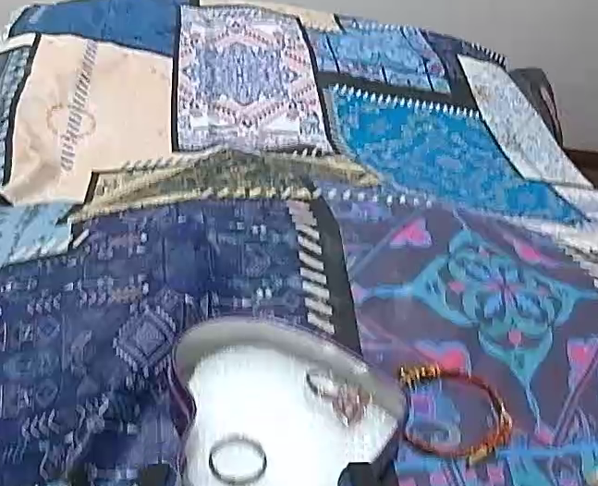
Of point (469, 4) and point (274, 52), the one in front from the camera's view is point (274, 52).
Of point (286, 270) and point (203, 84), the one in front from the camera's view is point (286, 270).
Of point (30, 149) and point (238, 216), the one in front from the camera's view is point (238, 216).
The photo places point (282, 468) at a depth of 19.9 cm.
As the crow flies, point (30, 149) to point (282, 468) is 40.1 cm.
